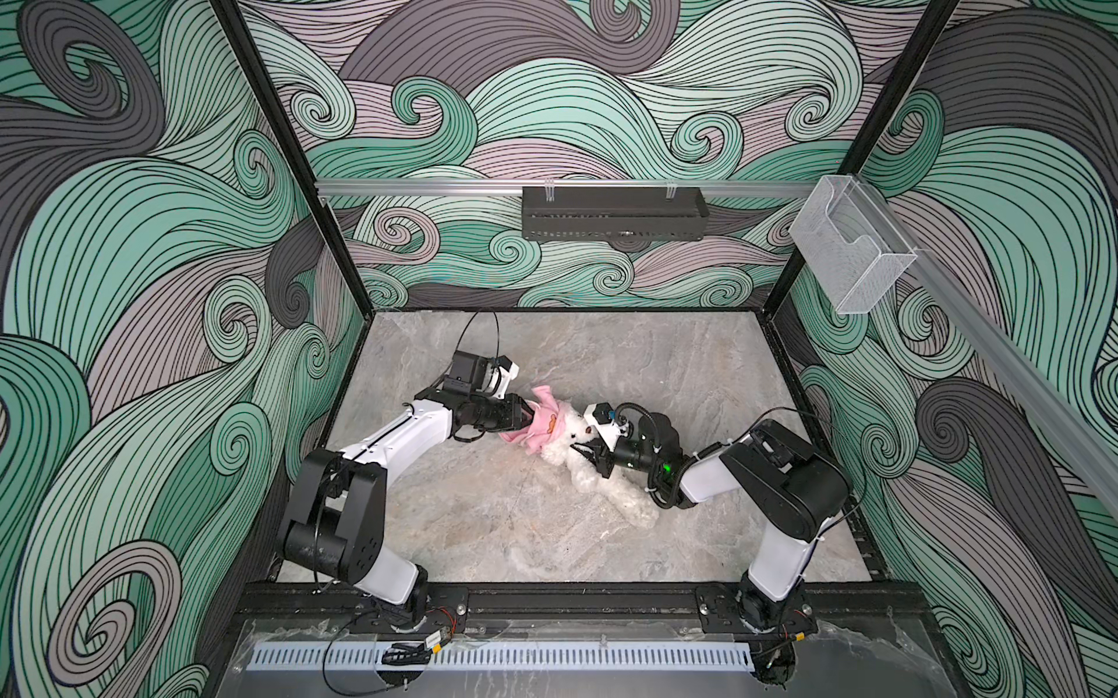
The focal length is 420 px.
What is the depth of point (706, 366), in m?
1.112
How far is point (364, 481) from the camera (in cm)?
44.8
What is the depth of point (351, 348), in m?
1.197
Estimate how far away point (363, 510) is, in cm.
44.2
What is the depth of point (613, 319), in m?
1.217
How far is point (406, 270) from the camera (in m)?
1.170
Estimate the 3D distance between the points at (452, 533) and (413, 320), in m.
0.614
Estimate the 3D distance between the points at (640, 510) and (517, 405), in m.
0.311
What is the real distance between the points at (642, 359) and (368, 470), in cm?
80.0
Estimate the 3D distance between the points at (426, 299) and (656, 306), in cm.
68.7
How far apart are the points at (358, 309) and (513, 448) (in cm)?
65.5
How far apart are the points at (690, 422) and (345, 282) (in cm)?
97.4
